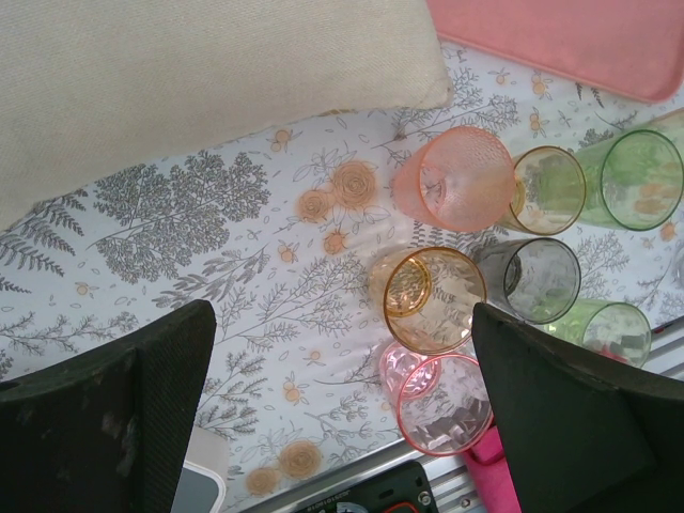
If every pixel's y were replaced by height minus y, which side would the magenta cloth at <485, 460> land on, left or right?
right
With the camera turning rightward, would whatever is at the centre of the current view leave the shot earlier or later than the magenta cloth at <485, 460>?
earlier
